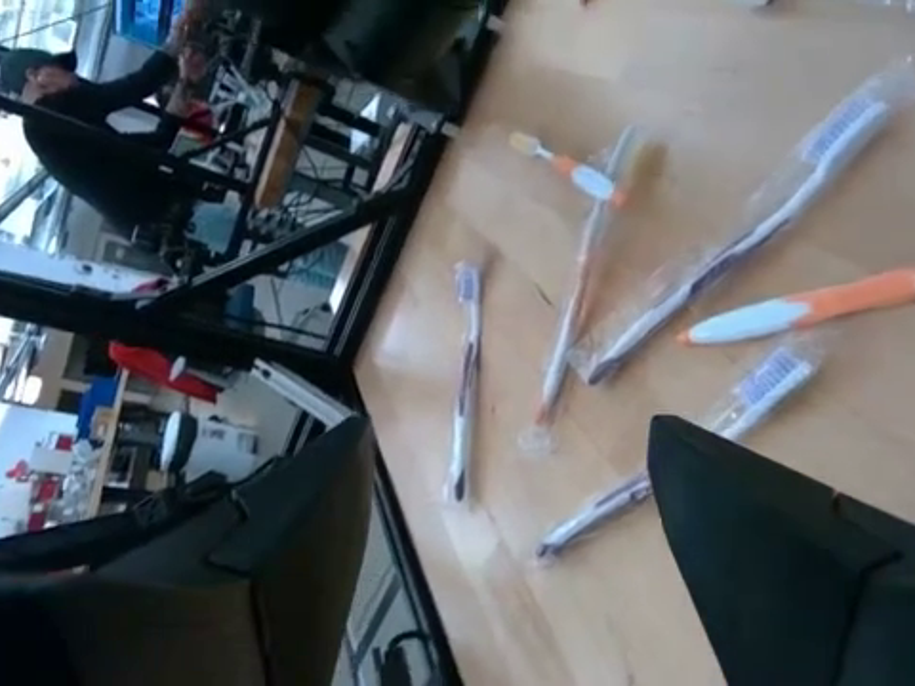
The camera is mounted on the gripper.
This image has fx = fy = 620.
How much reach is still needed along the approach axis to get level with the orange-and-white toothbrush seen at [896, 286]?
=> 11.9 centimeters
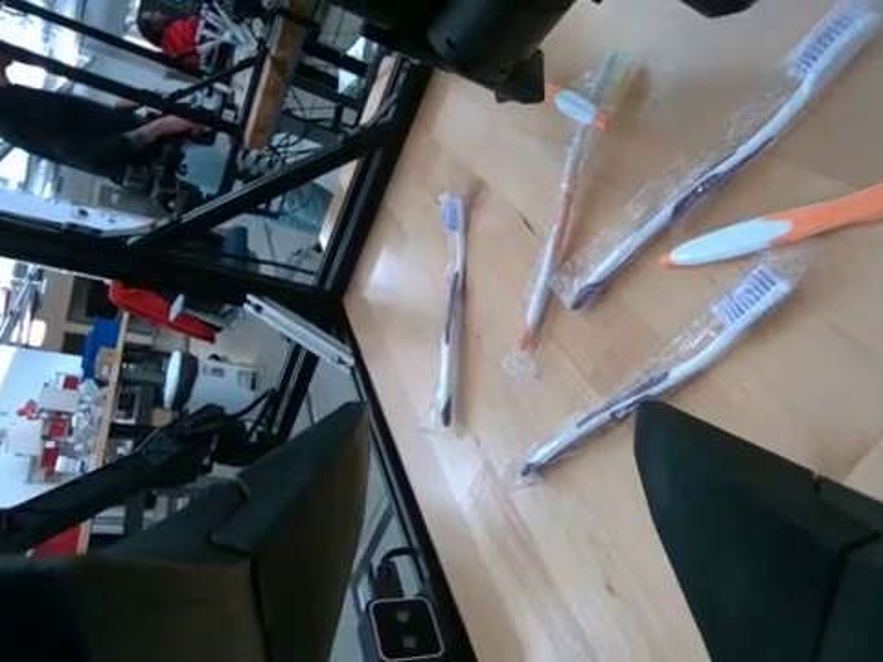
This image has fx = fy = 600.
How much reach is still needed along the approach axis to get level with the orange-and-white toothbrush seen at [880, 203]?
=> 11.9 centimeters
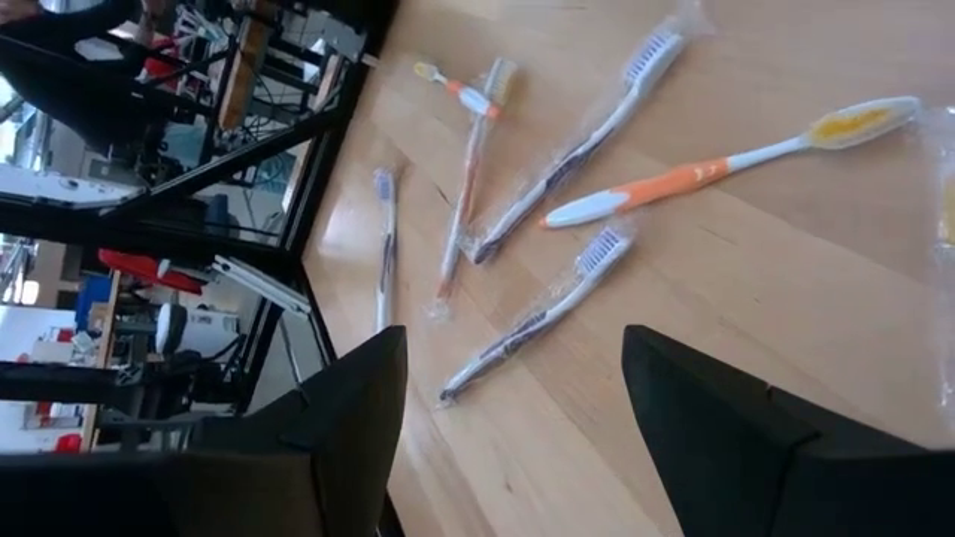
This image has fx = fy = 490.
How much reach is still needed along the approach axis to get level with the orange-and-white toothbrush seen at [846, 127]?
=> 8.3 centimeters
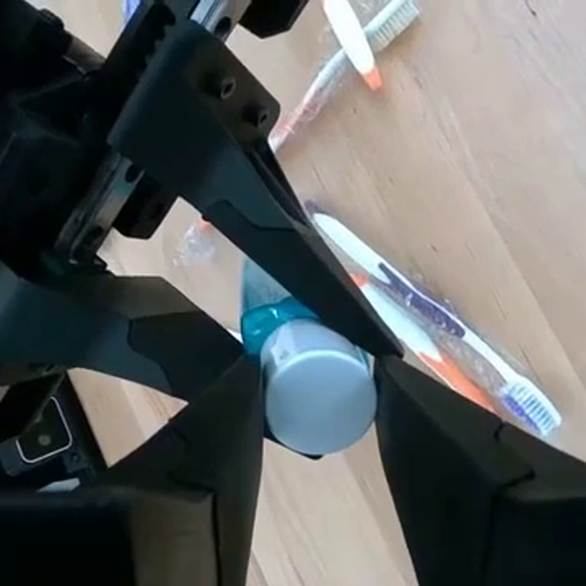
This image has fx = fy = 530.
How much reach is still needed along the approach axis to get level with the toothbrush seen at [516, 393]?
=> 14.9 centimeters
